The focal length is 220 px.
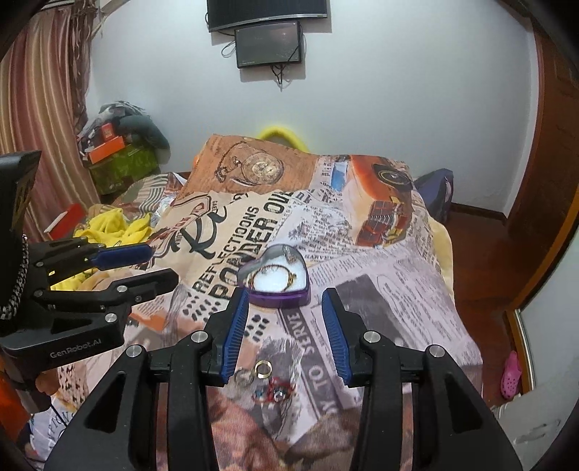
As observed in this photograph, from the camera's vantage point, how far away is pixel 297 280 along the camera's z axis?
0.992 ft

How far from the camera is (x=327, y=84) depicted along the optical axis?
1106 millimetres

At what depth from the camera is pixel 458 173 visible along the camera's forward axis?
1242 mm

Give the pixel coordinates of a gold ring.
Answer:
(263, 370)

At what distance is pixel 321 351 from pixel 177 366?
204 millimetres

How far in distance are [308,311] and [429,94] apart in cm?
152.3

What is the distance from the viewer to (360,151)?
4.455 ft

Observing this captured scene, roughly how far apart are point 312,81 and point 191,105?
0.864 meters

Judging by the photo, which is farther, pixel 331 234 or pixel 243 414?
pixel 331 234

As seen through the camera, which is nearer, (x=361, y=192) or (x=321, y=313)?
(x=321, y=313)

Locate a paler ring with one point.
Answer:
(243, 377)

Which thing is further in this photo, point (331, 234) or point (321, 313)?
point (331, 234)

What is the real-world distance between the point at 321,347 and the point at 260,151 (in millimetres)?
625

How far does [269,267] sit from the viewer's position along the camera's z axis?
1.087 ft

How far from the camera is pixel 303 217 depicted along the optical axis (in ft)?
1.413

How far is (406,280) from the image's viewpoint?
0.298m

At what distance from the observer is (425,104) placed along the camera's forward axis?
3.348 ft

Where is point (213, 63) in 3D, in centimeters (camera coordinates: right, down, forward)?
(-45.6, -117.1, 109.1)

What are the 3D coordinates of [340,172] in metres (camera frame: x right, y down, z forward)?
(0.200, -0.230, 0.724)
